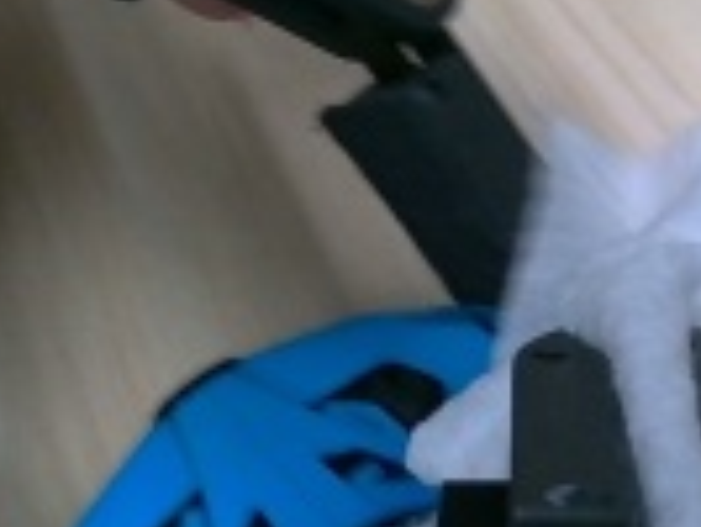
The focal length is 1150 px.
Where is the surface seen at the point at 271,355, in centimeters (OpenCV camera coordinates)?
(-0.9, 1.1, 13.7)

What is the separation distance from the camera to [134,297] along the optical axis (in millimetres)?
162

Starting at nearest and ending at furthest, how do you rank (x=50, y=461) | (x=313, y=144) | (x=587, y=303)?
(x=587, y=303) < (x=50, y=461) < (x=313, y=144)

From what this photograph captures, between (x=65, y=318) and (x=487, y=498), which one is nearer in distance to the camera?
(x=487, y=498)

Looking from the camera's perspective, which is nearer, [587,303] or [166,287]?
[587,303]

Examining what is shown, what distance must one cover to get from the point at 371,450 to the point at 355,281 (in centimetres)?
4.0

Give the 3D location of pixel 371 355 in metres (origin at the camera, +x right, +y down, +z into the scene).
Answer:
(0.003, 0.011, 0.132)

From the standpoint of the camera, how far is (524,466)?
0.074 m

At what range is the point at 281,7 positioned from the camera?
0.128 meters

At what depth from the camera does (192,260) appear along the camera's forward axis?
0.164 m

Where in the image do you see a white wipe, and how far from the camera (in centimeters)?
(677, 313), 9.0 centimeters

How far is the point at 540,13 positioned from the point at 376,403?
81mm

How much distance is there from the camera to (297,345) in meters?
0.137

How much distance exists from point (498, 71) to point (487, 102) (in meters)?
0.049

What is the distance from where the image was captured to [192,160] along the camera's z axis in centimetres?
17.3

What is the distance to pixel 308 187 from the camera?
168 mm

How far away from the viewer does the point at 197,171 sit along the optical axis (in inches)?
6.78

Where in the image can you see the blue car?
(255, 482)

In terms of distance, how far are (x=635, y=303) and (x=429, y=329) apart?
41mm
